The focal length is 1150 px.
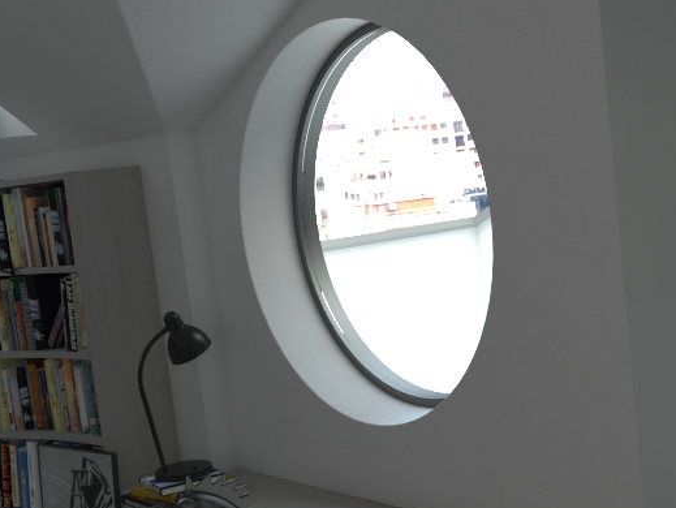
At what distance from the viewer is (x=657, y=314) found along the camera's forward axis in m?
3.30

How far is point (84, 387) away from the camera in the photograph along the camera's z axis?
519 centimetres

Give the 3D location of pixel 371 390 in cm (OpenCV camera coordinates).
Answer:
(14, 54, 459)

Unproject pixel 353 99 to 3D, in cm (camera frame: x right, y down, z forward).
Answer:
(45, -430, 3256)

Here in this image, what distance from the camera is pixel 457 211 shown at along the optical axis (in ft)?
108

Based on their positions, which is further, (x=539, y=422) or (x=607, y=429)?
(x=539, y=422)

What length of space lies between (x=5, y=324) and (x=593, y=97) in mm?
3276

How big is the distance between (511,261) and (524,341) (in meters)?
0.25

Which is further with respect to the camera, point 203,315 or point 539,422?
point 203,315

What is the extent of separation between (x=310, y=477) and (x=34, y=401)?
5.02ft

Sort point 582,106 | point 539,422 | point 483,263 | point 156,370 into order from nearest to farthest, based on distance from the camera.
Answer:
point 582,106, point 539,422, point 156,370, point 483,263

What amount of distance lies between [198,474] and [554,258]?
1875 millimetres

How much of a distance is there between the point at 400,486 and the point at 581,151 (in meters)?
1.52

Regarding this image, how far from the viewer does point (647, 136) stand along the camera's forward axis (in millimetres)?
3277

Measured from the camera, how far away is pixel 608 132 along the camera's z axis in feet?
10.4

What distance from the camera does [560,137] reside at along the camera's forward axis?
10.9 feet

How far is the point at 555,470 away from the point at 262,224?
72.1 inches

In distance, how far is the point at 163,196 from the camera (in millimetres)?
4999

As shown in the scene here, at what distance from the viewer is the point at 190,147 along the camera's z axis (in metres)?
4.96

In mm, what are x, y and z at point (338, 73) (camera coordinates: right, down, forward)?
(13, -3186, 20694)

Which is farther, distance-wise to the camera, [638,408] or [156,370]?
[156,370]

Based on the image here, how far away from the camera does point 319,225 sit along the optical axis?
107 feet

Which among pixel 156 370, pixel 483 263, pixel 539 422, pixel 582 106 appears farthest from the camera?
pixel 483 263
